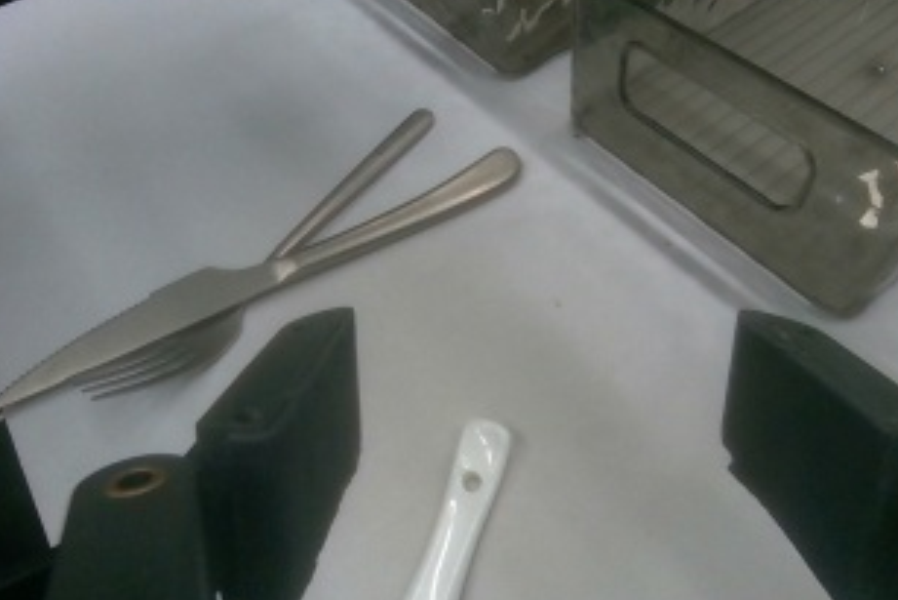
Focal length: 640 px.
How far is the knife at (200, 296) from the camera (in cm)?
25.9
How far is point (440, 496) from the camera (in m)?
0.209
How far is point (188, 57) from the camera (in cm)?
35.5
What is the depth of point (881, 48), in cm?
30.5
